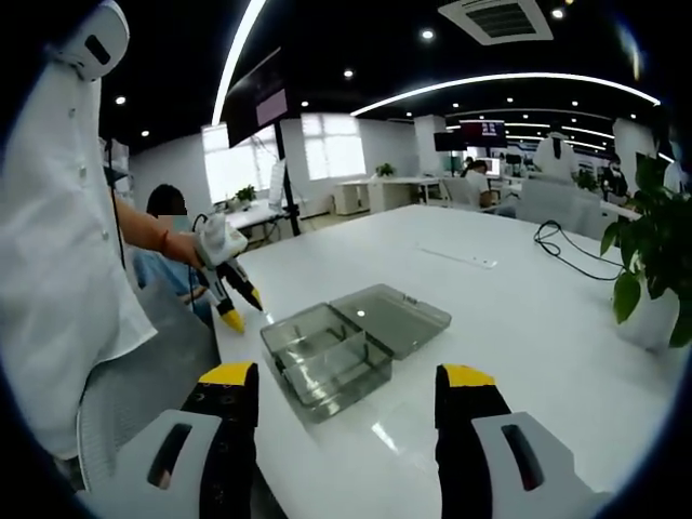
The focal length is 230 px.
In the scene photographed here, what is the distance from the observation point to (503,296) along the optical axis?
363 mm

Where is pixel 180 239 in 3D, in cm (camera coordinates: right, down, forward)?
(-29.0, -4.4, 32.1)

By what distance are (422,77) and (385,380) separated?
16.962 ft

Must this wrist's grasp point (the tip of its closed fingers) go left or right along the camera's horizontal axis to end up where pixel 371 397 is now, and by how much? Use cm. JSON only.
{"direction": "right", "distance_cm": 2.5}

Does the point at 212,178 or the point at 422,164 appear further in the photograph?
the point at 422,164

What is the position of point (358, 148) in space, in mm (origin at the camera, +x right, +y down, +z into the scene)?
(308, -3005, 5371)

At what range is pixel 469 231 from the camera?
746 millimetres

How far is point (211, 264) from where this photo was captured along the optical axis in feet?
1.075

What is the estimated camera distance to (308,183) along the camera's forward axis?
502.6cm

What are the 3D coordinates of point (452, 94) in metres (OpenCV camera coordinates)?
(2.465, -3.966, 3.798)

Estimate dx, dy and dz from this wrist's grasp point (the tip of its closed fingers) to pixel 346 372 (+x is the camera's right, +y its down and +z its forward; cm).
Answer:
(-0.4, 7.8, 14.9)

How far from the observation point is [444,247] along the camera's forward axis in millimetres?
633

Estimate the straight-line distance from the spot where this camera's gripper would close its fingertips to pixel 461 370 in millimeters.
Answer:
70

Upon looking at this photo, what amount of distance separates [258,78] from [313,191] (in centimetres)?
447.8

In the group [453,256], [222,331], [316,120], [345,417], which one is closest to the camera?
[345,417]

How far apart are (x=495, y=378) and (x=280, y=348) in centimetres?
30.9

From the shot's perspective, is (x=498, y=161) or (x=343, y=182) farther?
(x=343, y=182)

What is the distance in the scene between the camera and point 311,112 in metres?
4.599

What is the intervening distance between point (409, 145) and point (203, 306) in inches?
271.92

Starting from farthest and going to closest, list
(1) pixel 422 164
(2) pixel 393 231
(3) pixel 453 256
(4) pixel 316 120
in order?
(1) pixel 422 164, (4) pixel 316 120, (2) pixel 393 231, (3) pixel 453 256

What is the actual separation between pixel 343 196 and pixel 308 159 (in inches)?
49.17

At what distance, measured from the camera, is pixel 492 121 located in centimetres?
184.9

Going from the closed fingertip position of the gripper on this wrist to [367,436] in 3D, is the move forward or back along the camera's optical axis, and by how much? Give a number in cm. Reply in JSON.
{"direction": "forward", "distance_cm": 6.1}

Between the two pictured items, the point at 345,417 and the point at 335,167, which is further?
the point at 335,167

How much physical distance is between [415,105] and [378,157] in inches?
71.32

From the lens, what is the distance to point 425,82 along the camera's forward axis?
3.281 meters

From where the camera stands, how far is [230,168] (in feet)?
13.510
